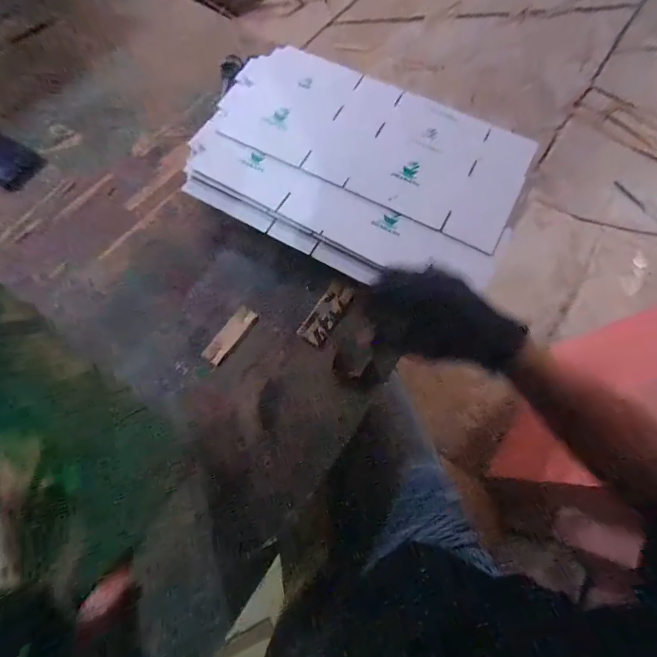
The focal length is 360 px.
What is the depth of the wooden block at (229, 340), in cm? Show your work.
Edges: (251, 310), (208, 361)
Actual size ≈ 9.4 cm
Apparent size = √((251 - 208)² + (361 - 310)²) = 67 px
Distance from the camera = focal length · actual size / apparent size = 360 · 9.4 / 67 = 50.5 cm
